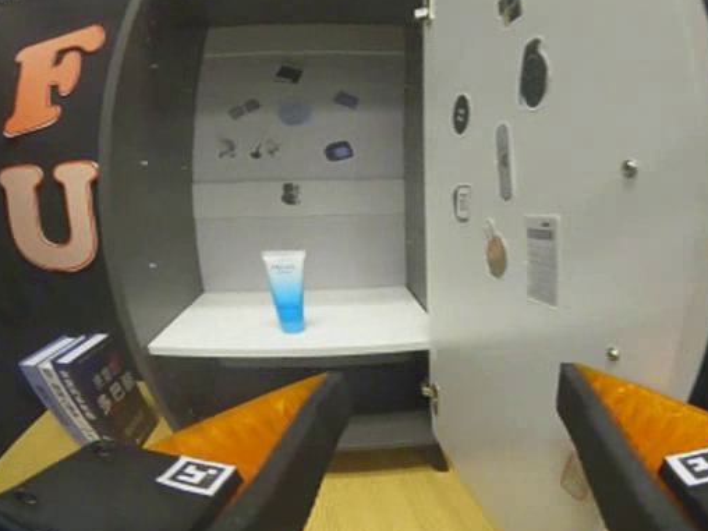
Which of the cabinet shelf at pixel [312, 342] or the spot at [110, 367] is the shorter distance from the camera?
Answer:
the cabinet shelf at pixel [312, 342]
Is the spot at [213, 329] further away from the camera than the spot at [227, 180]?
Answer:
no
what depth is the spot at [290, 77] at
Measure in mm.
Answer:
704 mm
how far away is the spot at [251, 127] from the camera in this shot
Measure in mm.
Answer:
720 mm
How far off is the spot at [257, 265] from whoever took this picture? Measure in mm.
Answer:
777 mm
